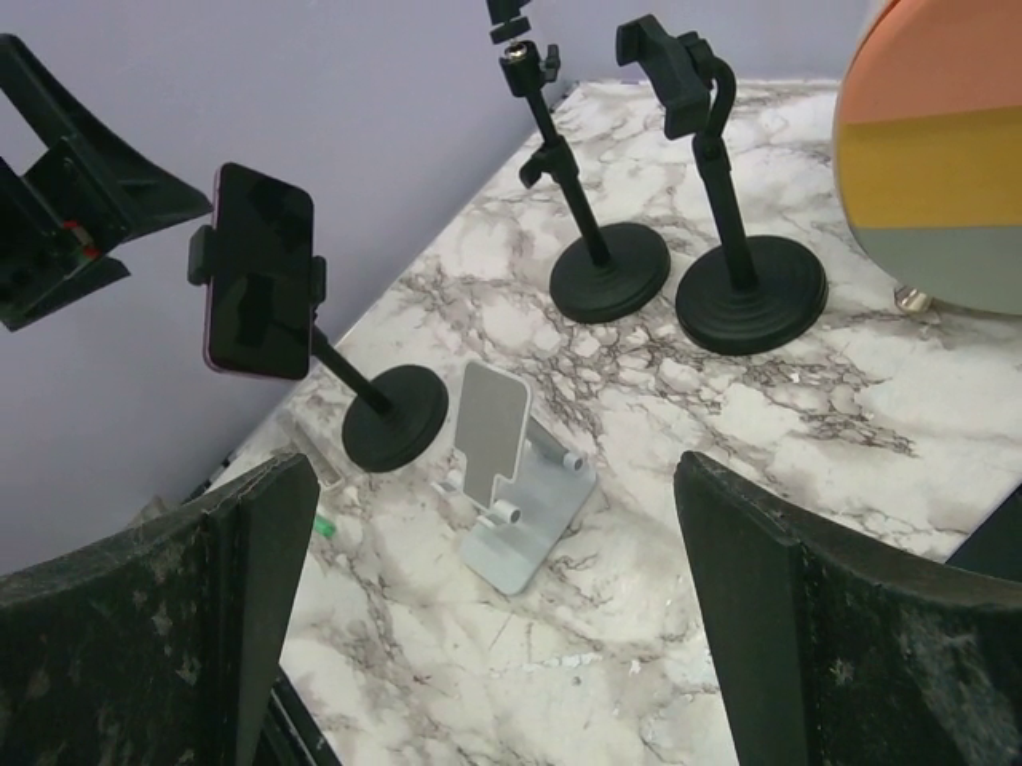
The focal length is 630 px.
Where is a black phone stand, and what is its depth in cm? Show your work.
Pixel: (754, 294)
Endpoints: (689, 32), (764, 351)
Apparent size = √((764 - 689)² + (351 - 32)²) = 328 px
Actual size ≈ 22.0 cm
Depth = focal length · actual size / apparent size = 630 · 22.0 / 328 = 42.3 cm
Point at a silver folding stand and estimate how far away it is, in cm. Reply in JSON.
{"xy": [548, 477], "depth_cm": 46.7}
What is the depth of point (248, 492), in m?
0.114
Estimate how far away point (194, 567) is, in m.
0.093
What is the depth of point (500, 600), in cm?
44.0
